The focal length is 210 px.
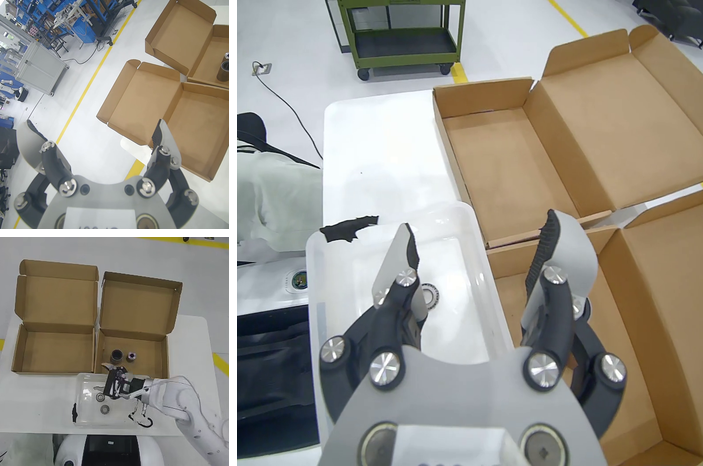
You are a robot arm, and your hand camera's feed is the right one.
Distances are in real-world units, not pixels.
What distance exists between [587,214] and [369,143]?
42.4 centimetres

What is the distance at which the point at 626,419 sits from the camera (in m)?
0.270

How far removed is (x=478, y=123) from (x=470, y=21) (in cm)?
192.1

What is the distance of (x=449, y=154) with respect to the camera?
362mm

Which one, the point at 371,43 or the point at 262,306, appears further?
the point at 371,43

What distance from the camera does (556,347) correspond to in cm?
6.3

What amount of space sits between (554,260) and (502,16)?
2475 millimetres

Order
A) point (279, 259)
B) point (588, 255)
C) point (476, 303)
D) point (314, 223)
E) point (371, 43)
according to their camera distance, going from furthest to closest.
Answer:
point (371, 43), point (279, 259), point (314, 223), point (476, 303), point (588, 255)

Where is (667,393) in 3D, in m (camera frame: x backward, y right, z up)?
(-0.249, 0.258, -0.212)

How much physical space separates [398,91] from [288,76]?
2.400 ft

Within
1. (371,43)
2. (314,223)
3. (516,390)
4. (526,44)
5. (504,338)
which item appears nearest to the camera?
(516,390)

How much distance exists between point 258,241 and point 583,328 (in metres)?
0.776

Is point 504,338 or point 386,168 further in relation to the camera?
point 386,168

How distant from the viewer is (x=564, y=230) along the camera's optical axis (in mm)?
96

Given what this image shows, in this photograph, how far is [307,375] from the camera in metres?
0.533

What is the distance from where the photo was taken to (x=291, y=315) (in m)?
0.533

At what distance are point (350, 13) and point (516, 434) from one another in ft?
6.052

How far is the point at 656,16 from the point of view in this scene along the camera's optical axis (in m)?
1.978

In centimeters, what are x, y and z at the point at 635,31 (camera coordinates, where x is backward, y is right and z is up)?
(-34.6, 32.0, 38.9)

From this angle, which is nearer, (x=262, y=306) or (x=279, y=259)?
(x=262, y=306)

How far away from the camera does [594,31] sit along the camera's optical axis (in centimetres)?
177.0

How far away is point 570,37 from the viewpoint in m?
1.636

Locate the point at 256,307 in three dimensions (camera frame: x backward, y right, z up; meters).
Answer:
(-0.489, -0.518, -0.181)
